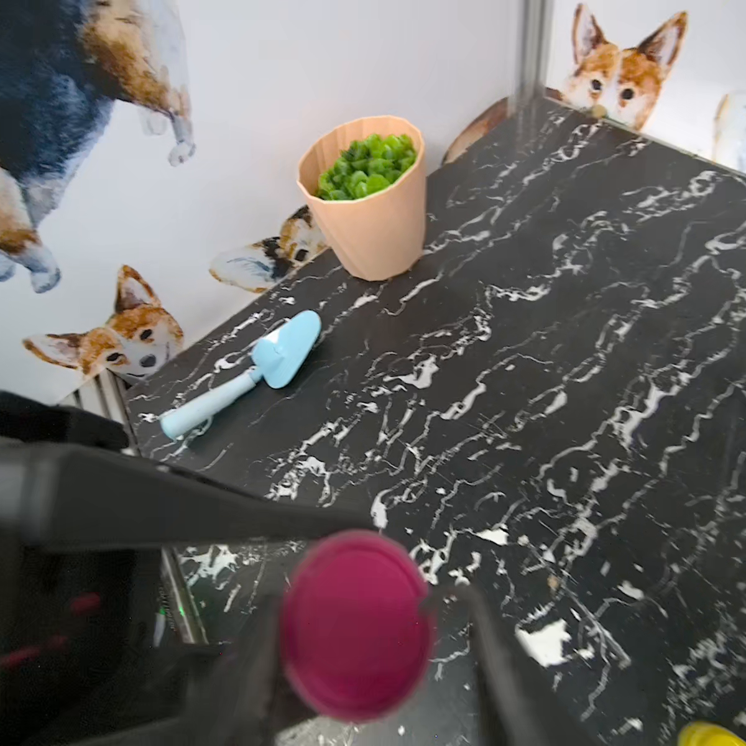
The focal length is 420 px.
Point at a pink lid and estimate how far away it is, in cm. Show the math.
Location: (358, 638)
Edges: (280, 626), (433, 626)
Size in the image = 433 - 280 = 153 px
True size ≈ 3.1 cm
Depth = focal length · true size / size in the image = 420 · 3.1 / 153 = 8.5 cm
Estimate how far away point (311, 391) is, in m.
0.448
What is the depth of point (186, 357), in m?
0.515
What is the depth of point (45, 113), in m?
0.366
